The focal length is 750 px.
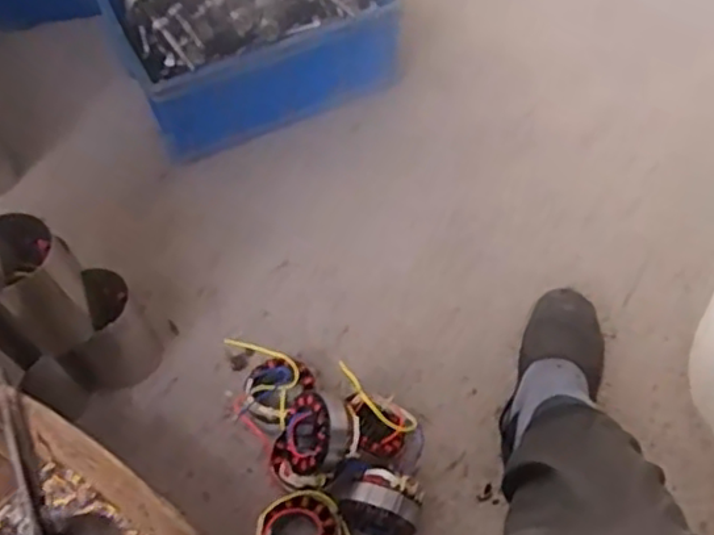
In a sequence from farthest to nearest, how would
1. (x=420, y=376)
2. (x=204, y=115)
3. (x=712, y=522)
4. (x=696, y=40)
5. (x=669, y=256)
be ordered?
1. (x=696, y=40)
2. (x=204, y=115)
3. (x=669, y=256)
4. (x=420, y=376)
5. (x=712, y=522)

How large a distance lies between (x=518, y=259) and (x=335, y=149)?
34.5cm

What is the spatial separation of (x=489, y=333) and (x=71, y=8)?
0.936 metres

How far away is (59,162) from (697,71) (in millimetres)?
1042

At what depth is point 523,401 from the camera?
2.664 ft

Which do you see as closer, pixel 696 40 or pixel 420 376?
pixel 420 376

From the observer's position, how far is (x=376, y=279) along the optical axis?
1.000m

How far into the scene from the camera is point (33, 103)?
1.256m

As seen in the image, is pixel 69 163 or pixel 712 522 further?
pixel 69 163

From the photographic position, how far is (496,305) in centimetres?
96.0

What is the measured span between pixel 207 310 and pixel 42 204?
348 mm

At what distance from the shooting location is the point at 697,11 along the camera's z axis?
4.363ft

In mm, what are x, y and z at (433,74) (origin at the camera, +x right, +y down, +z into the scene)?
(134, -323, 1274)

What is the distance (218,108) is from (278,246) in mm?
245

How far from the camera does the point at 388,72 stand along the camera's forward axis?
1239 mm

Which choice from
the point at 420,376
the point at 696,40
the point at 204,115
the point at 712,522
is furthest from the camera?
the point at 696,40

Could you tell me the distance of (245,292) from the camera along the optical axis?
102.0 centimetres

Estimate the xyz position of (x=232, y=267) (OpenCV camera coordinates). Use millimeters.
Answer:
(-165, 2, 1046)

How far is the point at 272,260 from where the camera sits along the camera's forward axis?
1.036m

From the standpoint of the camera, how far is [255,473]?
2.821ft

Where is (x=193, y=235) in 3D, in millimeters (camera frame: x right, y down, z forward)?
(-220, -41, 1074)

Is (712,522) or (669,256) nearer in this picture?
(712,522)

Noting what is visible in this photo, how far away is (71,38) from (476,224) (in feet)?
2.441
